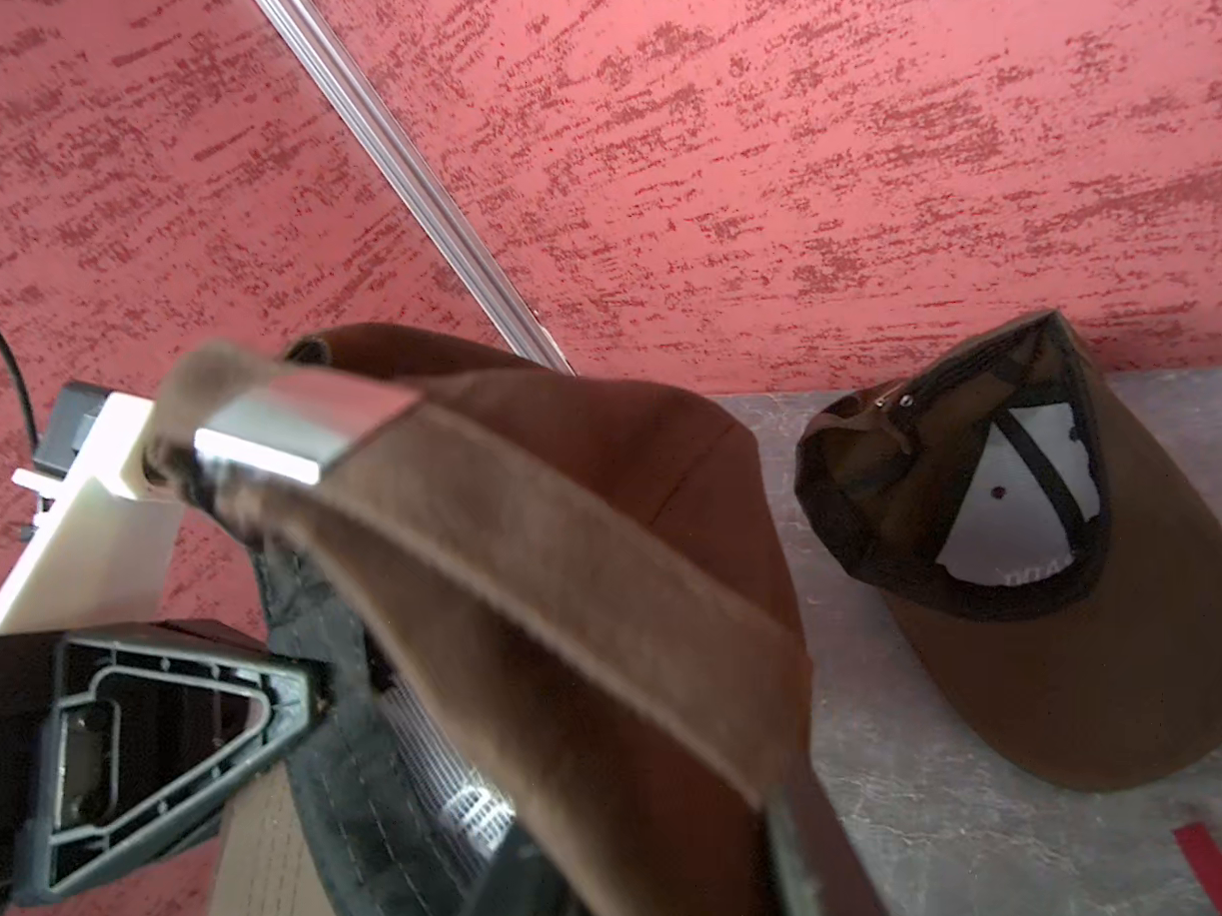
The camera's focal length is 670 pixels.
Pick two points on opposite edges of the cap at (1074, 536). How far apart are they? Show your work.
True size ≈ 16.0 cm
Edge pixels: (918, 656), (1172, 461)
Size in pixels = √((1172 - 918)² + (656 - 461)²) = 320 px
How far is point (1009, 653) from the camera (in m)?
0.355
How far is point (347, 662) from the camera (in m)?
0.200
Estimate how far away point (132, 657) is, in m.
0.199
